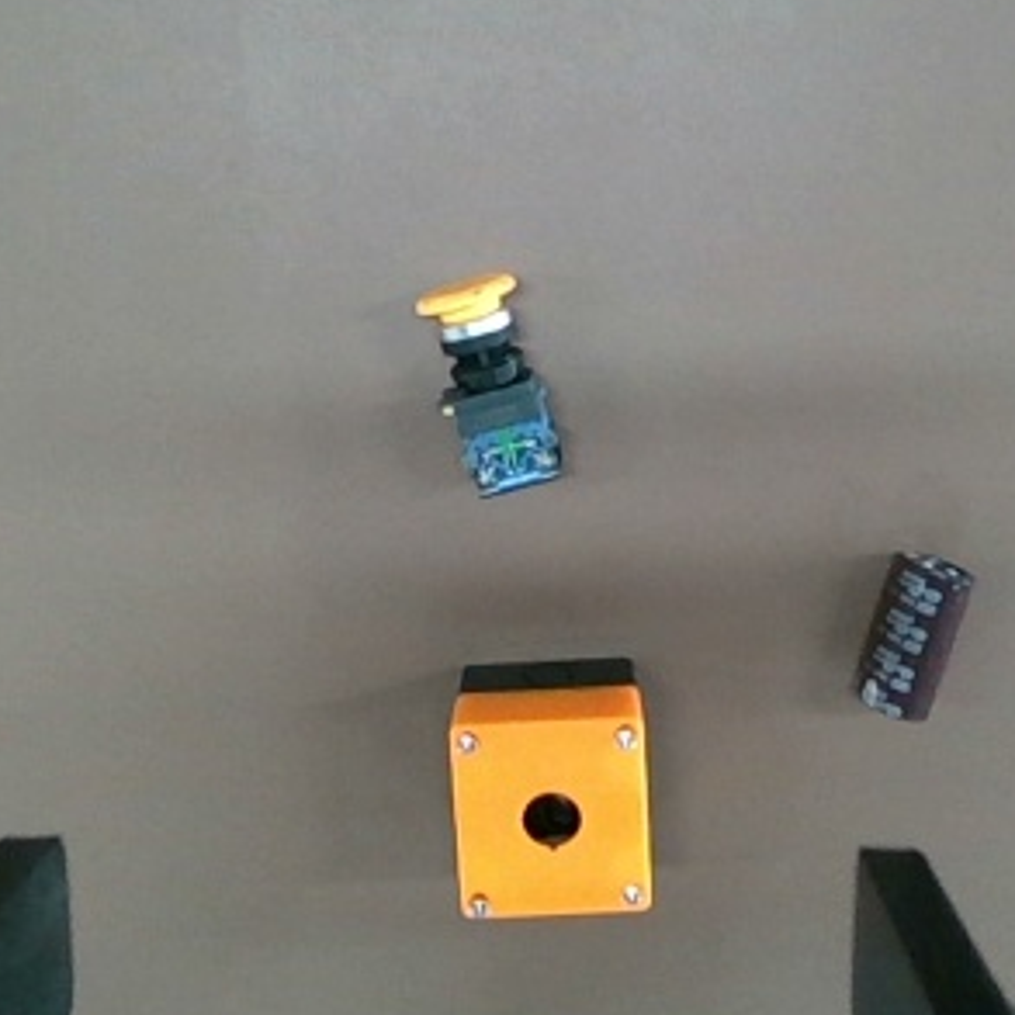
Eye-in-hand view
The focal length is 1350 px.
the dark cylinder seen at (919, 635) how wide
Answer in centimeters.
3.3cm
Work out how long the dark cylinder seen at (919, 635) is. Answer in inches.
2.5in
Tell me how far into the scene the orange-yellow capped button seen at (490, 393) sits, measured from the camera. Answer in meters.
0.505m
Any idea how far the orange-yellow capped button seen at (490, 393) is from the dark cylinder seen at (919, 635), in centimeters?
19.2cm
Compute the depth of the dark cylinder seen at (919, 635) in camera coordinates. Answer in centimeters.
52.2cm
